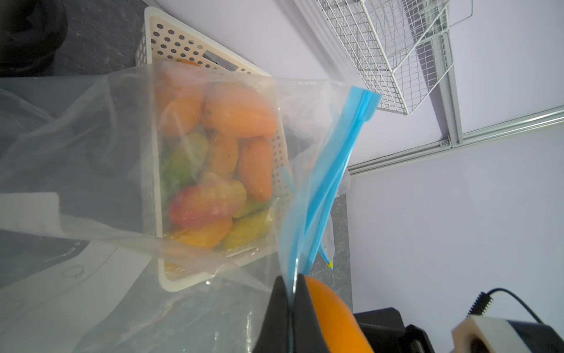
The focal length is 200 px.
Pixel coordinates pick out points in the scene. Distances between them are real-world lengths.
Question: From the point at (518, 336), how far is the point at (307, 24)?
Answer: They're about 48.0 centimeters apart.

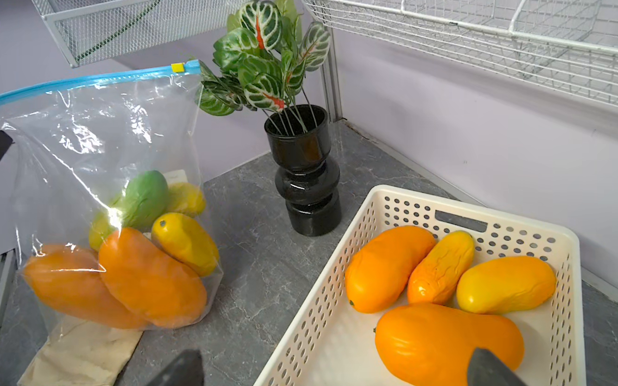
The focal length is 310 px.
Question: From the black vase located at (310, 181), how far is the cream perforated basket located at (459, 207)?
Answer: They're about 20.8 centimeters apart.

